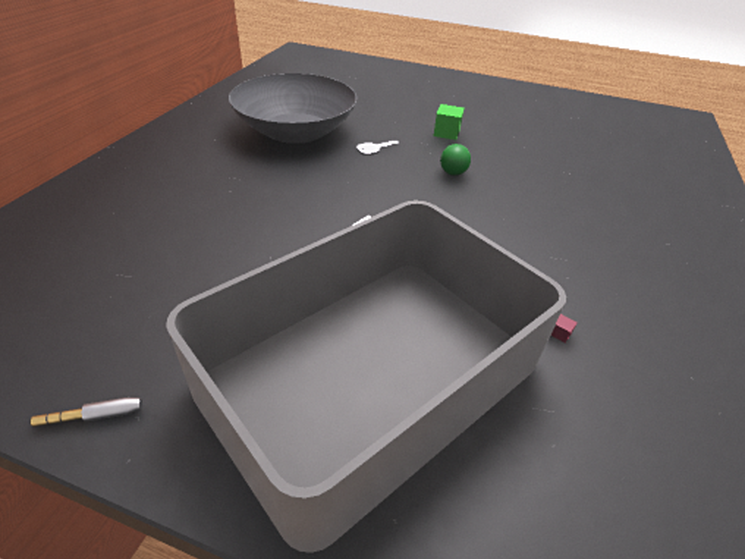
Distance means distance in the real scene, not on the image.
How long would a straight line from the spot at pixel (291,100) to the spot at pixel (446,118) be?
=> About 213 millimetres.
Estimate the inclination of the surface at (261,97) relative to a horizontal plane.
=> About 48°.
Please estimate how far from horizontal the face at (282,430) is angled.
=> About 0°.
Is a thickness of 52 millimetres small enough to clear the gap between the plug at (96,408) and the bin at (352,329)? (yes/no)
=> No.
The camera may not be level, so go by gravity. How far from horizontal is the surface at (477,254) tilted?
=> About 90°.
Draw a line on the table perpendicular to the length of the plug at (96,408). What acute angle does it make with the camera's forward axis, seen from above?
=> About 14°.
